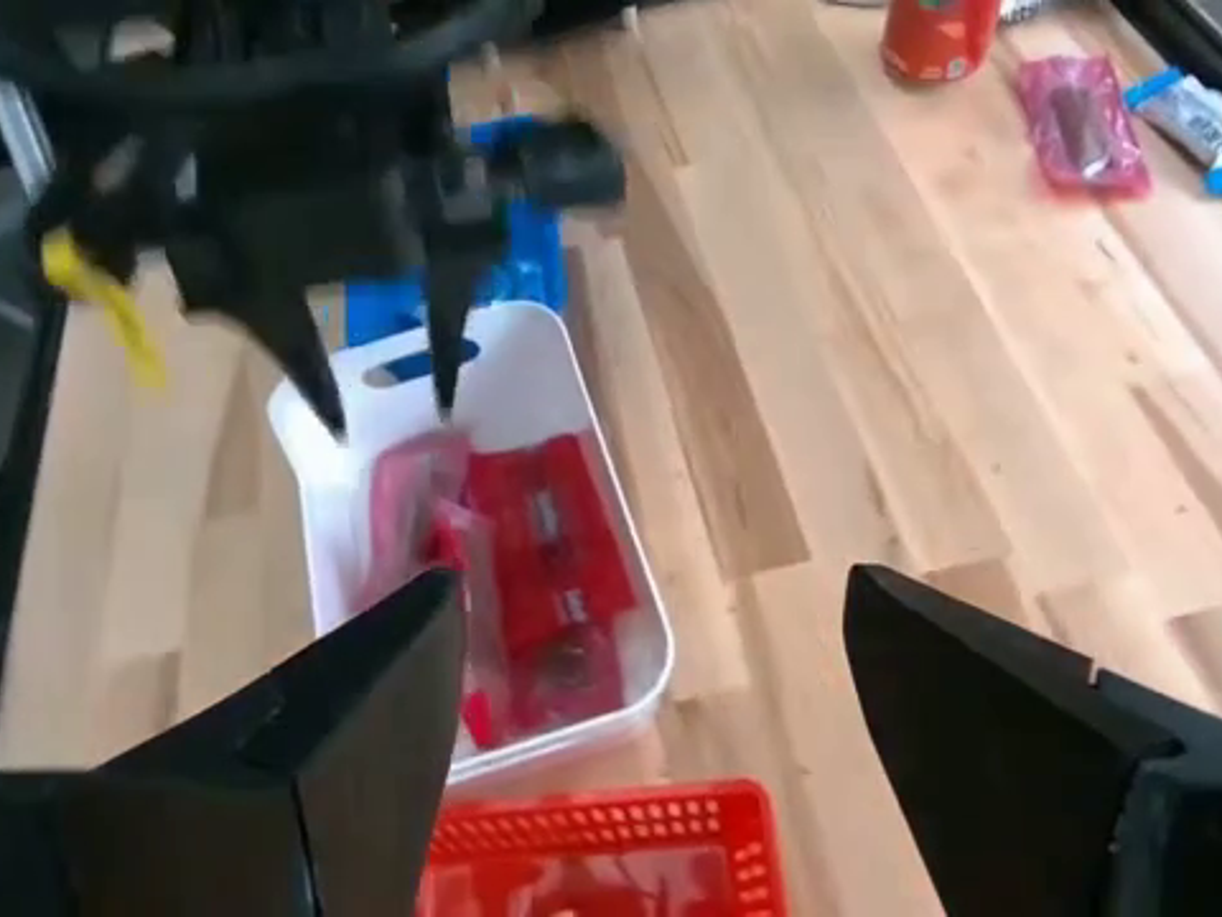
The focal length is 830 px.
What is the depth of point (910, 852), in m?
0.32
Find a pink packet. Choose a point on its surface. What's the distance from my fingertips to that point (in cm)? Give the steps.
Where the fingertips would meet: at (669, 599), depth ≈ 10.9 cm
Pink packet: at (1090, 154), depth ≈ 47.9 cm
Ahead = object depth - fingertip depth = 47.9 - 10.9 = 37.0 cm
Right of the fingertips ≈ 28.3 cm
Down from the fingertips ≈ -19.7 cm
Straight-line distance = sqrt(ahead^2 + right^2 + down^2) = sqrt(37.0^2 + 28.3^2 + (-19.7)^2) = 50.6 cm
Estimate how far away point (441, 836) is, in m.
0.31
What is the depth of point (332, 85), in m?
0.21
